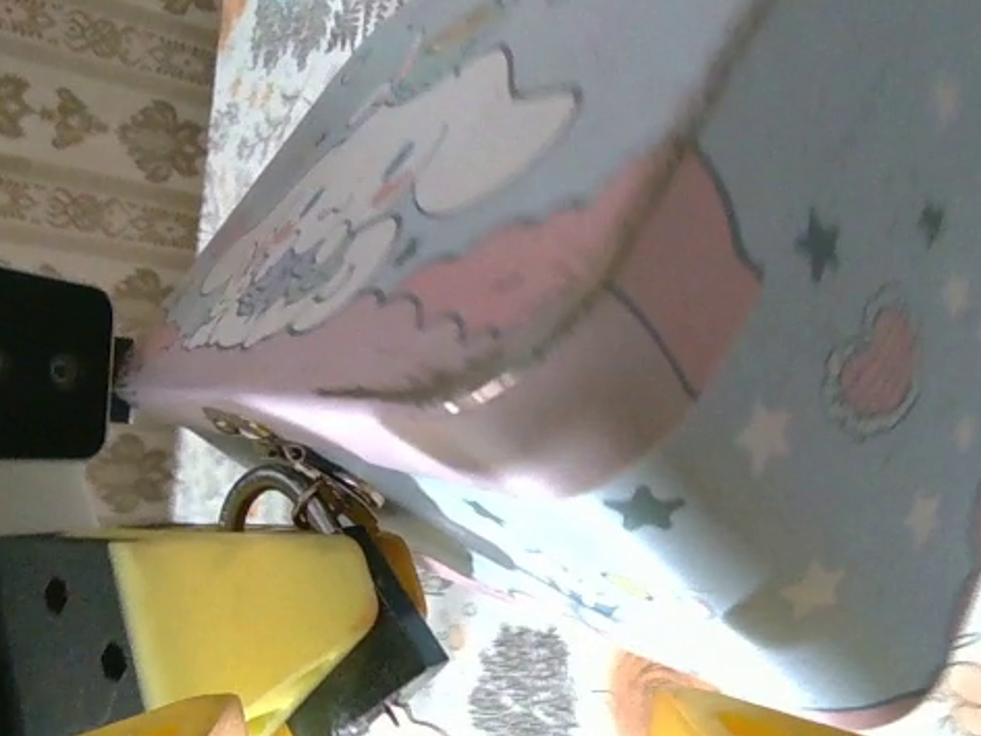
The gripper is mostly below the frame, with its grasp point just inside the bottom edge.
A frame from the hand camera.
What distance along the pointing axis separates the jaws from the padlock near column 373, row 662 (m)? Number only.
0.033
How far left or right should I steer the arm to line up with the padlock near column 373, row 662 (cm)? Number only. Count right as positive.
-1.2
